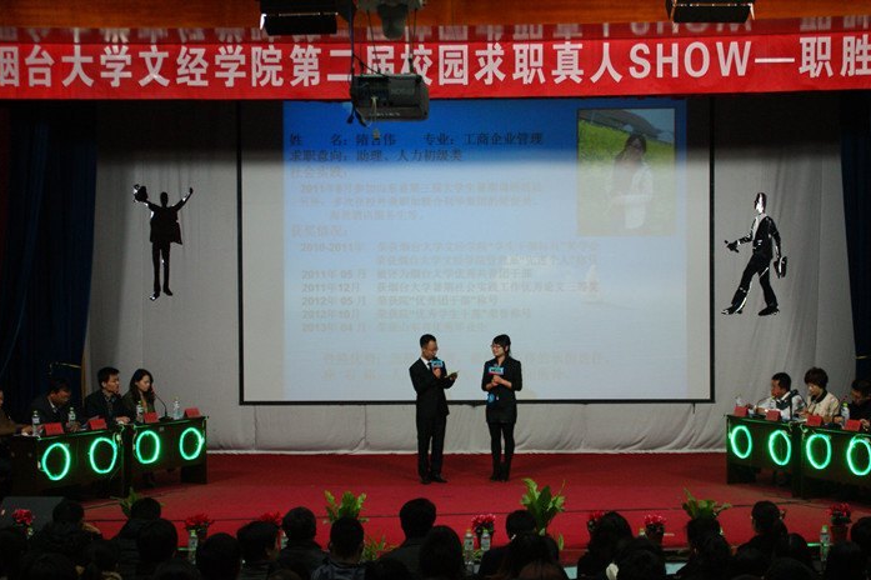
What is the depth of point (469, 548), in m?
9.37
